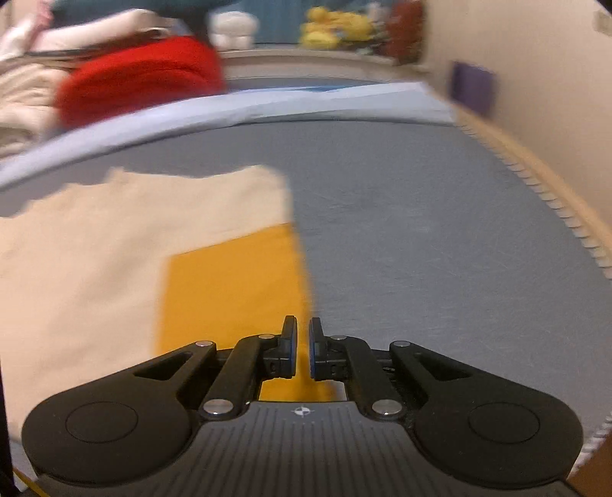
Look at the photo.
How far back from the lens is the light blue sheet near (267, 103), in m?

0.723m

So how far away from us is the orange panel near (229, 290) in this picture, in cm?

23.0cm

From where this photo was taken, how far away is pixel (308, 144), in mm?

580mm

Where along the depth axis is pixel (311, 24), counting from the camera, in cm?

115.0cm

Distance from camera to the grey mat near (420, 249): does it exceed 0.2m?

yes

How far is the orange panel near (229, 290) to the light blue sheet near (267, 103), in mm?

675mm

